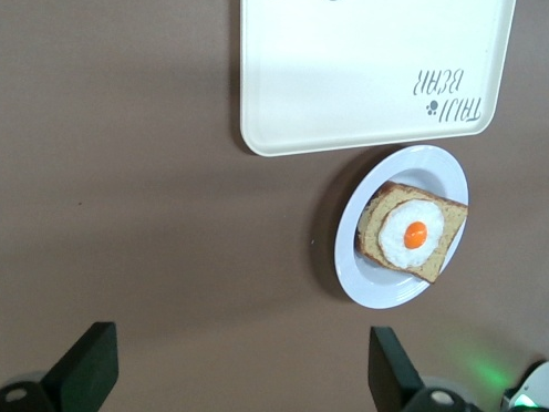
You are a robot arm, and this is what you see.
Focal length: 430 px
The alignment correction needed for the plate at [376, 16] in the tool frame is 12.4cm to the right and 22.0cm up.
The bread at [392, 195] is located 39.3cm from the end effector's fingertips.
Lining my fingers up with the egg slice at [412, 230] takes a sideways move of 18.4cm to the right.
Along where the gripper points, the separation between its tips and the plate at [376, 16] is 32.0cm.
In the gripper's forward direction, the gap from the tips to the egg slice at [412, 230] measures 36.6cm.
